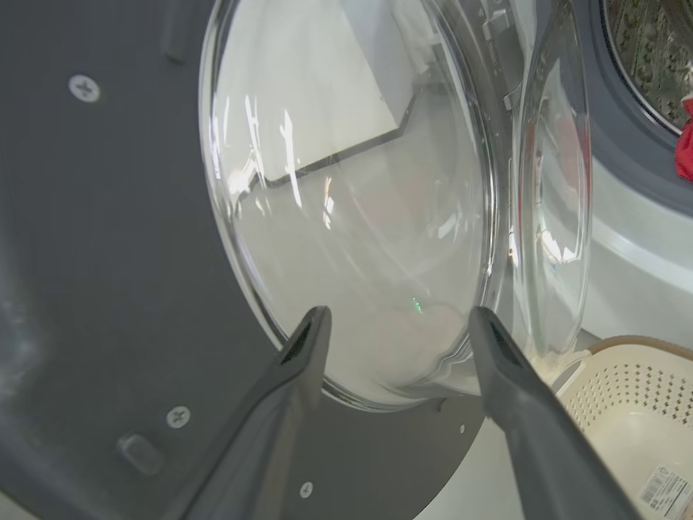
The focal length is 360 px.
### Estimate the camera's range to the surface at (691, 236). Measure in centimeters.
Estimated at 29.1cm.

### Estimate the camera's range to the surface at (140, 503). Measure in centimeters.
Estimated at 11.5cm.

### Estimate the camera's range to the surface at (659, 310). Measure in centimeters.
Estimated at 35.8cm.

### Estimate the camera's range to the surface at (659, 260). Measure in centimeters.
Estimated at 33.3cm.

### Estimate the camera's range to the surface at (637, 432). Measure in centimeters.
Estimated at 42.2cm.

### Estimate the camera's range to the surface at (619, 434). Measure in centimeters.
Estimated at 43.5cm.

